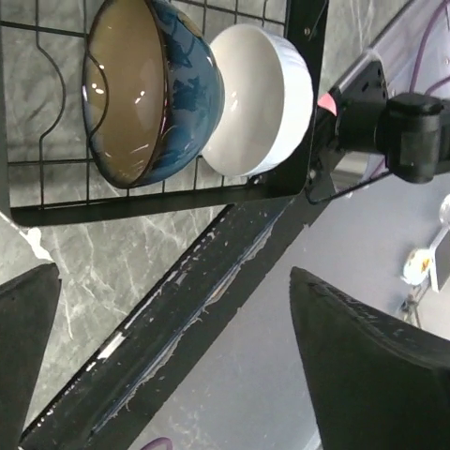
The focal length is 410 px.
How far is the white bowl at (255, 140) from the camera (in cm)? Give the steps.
True size ≈ 10.3 cm
Opposite edges: (254, 174), (265, 31)
Apparent size = √((265 − 254)² + (174 − 31)²) = 143 px
Distance from the camera = focal length × true size ÷ apparent size = 410 × 10.3 ÷ 143 = 29.5 cm
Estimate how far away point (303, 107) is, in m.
0.299
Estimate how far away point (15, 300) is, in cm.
11.2
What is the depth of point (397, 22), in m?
0.550
